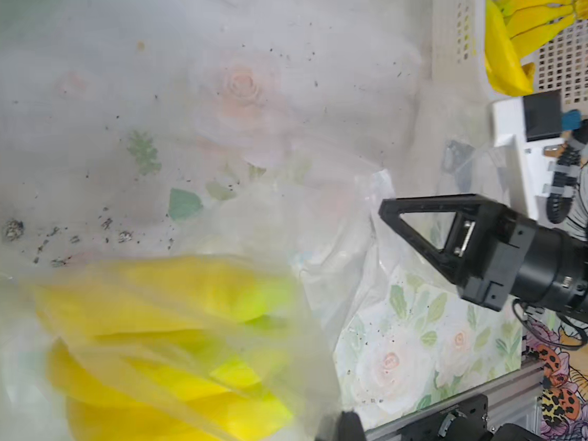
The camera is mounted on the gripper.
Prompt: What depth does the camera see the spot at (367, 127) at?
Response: 438 millimetres

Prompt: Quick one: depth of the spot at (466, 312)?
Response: 534 millimetres

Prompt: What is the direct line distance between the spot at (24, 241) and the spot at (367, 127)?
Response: 347 millimetres

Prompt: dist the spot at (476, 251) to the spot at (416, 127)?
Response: 268 millimetres

